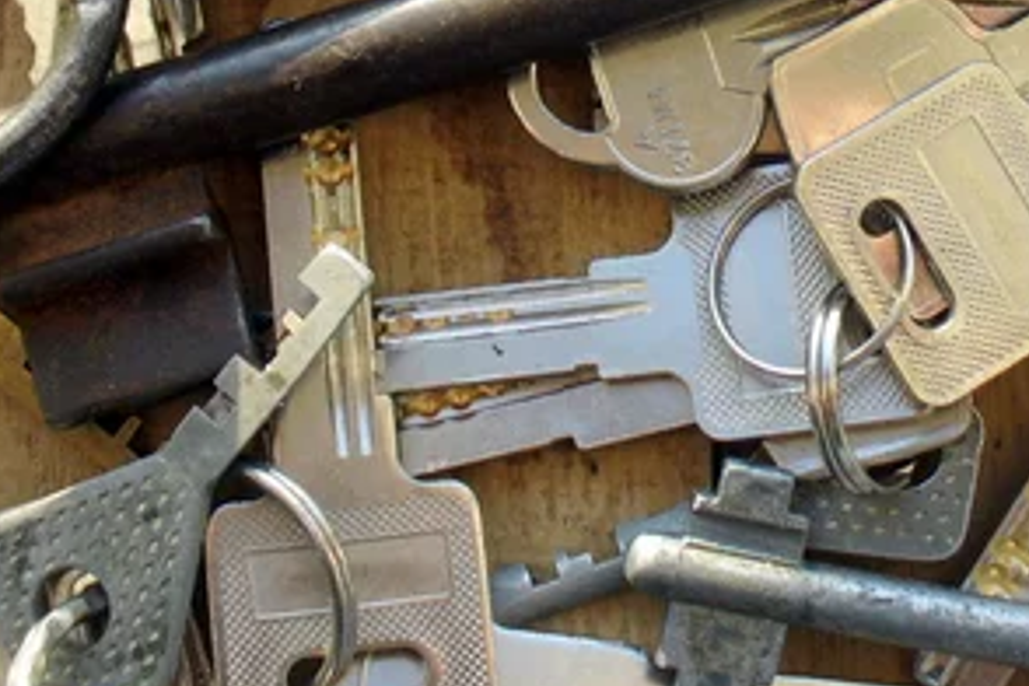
> I want to know how far the flat head key near (155, 512) is from the camera. [millimetres]
roughly 272 mm
> Quick question, how long is the flat head key near (155, 512), in millimetres?
roughly 49 mm
